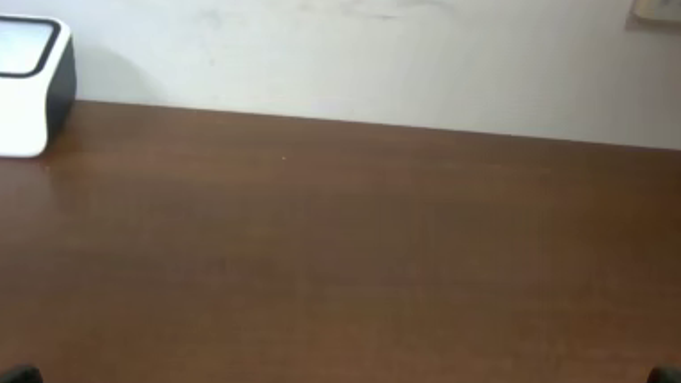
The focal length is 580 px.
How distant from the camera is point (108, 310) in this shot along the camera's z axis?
345 millimetres

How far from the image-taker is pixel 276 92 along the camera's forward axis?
24.82 inches

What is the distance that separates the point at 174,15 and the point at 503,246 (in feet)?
1.281

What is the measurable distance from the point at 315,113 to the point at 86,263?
1.075 feet

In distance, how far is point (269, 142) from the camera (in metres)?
0.572

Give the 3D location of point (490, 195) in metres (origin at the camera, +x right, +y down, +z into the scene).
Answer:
(0.136, 0.004, 0.529)

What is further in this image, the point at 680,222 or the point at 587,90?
the point at 587,90

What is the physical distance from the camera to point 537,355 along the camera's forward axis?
0.353 meters

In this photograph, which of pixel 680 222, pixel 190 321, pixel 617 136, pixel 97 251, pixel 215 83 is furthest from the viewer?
pixel 617 136

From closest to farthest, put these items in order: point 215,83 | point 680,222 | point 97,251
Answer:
point 97,251 < point 680,222 < point 215,83

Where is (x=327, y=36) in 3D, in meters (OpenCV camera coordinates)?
(-0.013, -0.161, 0.604)

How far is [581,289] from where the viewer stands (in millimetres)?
419

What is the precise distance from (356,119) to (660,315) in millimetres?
363

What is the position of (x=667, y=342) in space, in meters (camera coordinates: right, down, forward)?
(0.212, 0.098, 0.376)

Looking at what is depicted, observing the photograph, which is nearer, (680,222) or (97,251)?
(97,251)

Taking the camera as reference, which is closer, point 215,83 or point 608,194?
point 608,194

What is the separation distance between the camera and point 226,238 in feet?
1.386

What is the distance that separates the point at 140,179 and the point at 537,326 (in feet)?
1.073

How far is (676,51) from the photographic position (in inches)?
25.13

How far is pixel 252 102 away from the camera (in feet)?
2.083

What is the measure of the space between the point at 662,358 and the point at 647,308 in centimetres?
5.2

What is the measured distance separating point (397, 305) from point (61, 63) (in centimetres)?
36.8

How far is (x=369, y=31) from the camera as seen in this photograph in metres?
0.603
